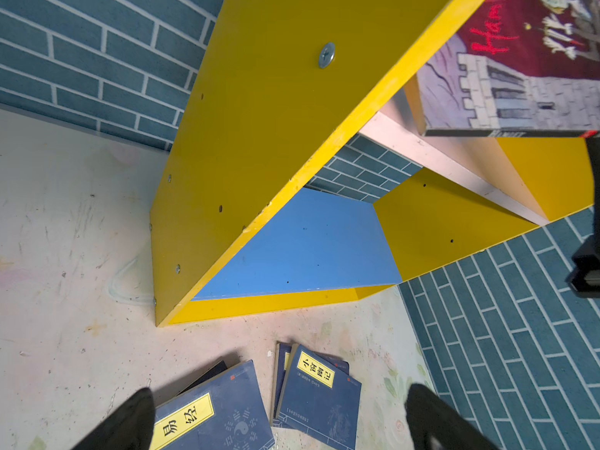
pixel (555, 66) depth from viewpoint	17.5 cm
which nearer pixel (539, 291) or pixel (308, 214)	pixel (308, 214)
pixel (176, 346) depth (from camera)	38.2 cm
depth at pixel (50, 316)	30.6 cm
farther item, pixel (526, 432) vs pixel (451, 345)	pixel (451, 345)
